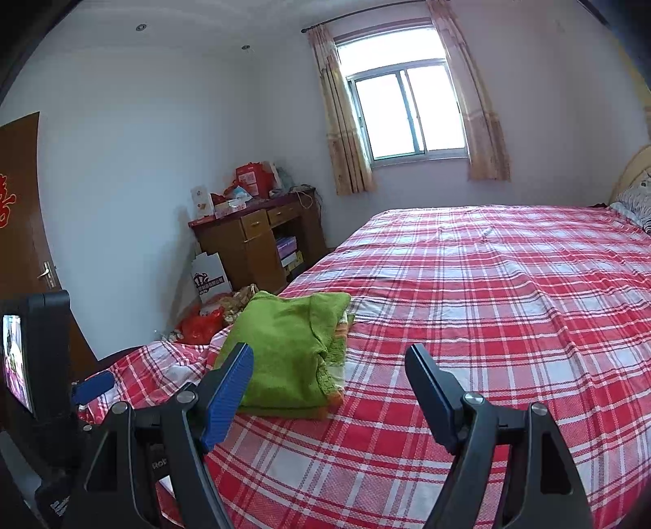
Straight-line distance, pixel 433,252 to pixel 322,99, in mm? around 2228 mm
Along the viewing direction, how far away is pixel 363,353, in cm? around 37.9 cm
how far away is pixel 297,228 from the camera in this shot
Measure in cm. around 232.8 cm
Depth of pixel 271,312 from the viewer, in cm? around 47.3 cm
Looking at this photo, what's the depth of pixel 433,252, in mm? around 707 mm
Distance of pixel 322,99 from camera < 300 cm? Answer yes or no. yes
